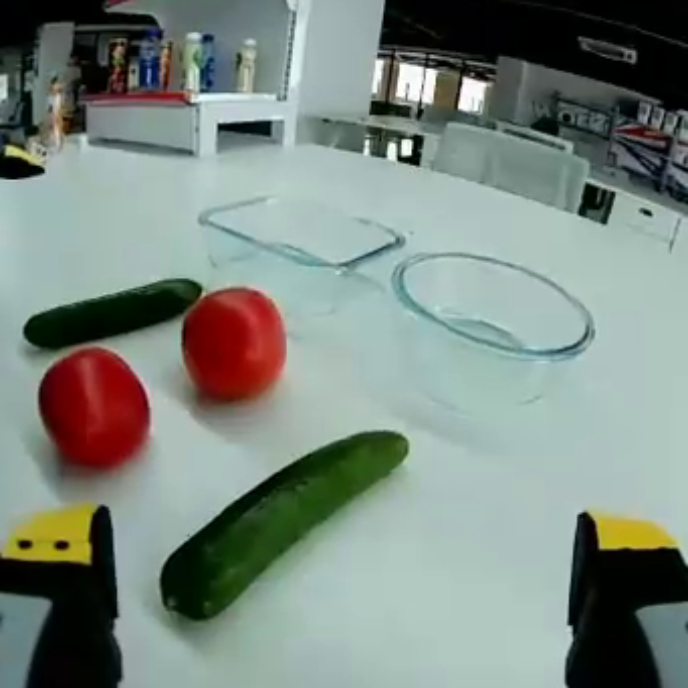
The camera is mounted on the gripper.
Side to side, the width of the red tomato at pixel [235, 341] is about 7 centimeters.
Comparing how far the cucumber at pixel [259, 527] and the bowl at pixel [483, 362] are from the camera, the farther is the bowl.
